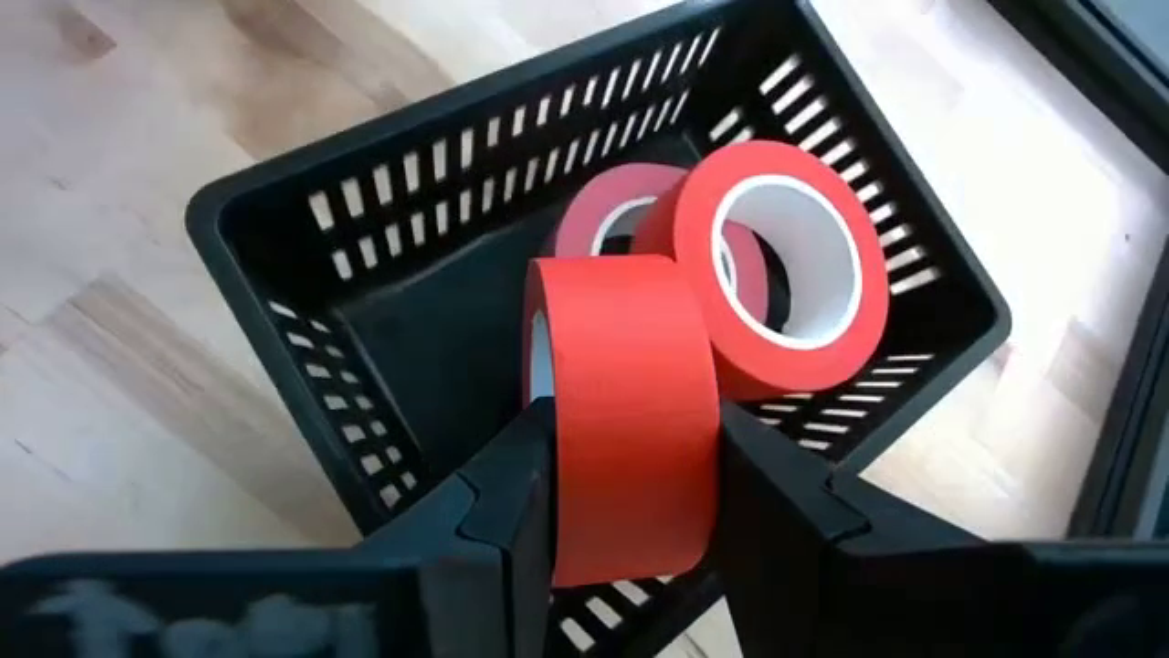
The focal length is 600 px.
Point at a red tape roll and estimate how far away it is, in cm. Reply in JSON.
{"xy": [614, 335], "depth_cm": 9.0}
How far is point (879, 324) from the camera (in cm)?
14.5
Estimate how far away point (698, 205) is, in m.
0.135
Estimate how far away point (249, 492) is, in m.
0.142
